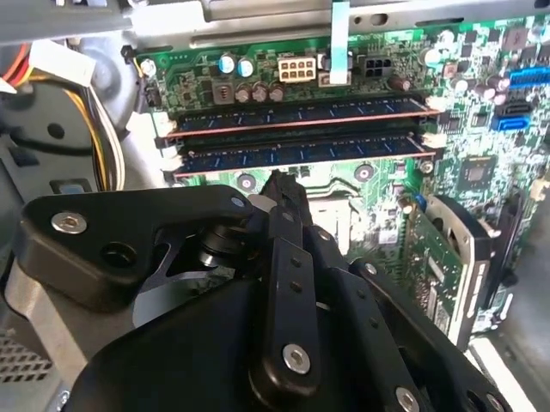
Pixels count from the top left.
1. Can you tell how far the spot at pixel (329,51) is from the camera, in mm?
169
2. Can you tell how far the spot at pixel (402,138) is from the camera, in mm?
189
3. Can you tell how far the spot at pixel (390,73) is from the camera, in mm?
184
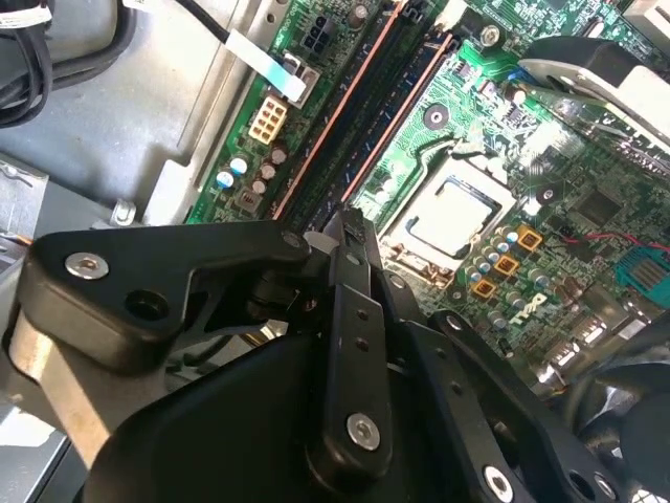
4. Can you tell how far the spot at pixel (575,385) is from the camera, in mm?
217
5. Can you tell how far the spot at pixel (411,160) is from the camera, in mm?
205
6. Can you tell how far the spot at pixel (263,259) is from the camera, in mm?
99
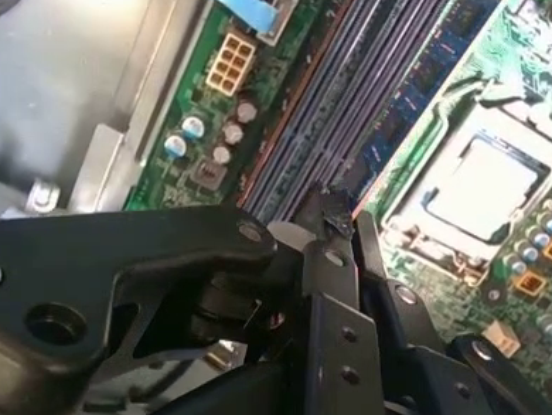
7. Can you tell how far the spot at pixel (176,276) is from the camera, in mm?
95
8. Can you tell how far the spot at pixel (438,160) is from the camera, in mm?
210
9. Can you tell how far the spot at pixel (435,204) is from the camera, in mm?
216
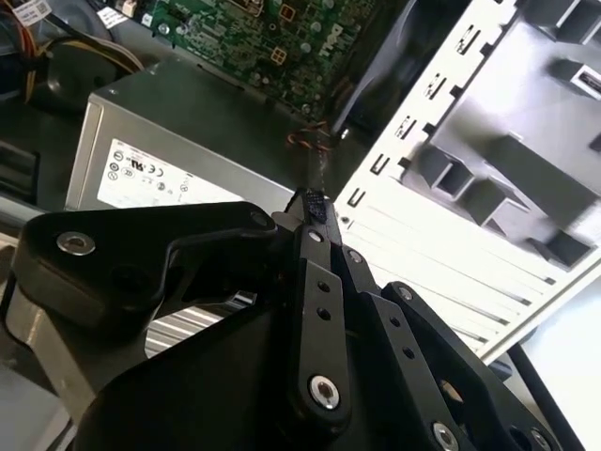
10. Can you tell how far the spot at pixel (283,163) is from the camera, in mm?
243
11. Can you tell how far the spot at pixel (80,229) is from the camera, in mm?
74
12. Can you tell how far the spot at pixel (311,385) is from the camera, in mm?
62
